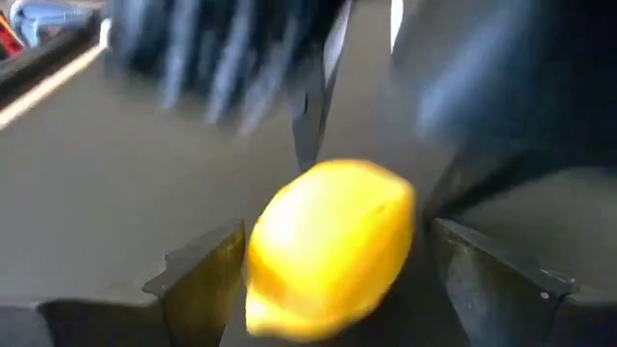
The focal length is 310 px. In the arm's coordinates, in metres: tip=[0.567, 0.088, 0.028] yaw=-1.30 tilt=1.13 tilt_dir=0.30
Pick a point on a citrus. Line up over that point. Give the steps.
Citrus: at (328, 245)
Spot straight below the gripper: (340, 230)
Error right in the image ≈ -0.005 m
Error up in the image ≈ -0.016 m
Image right, in the arm's axes = (cos(yaw), sin(yaw)) = (cos(-1.30), sin(-1.30)) = (0.267, -0.964)
Image up, in the arm's axes = (-sin(yaw), cos(yaw)) = (0.964, 0.267)
Move = error right × image right + error up × image up = -0.005 × (0.267, -0.964) + (-0.016) × (0.964, 0.267) = (-0.017, 0.001) m
New position = tip + move = (0.567, 0.088) + (-0.017, 0.001) = (0.550, 0.089) m
Distance to move = √((-0.017)² + 0.001²) = 0.017 m
Lined up already (within 0.02 m)? 0.017 < 0.02, so yes
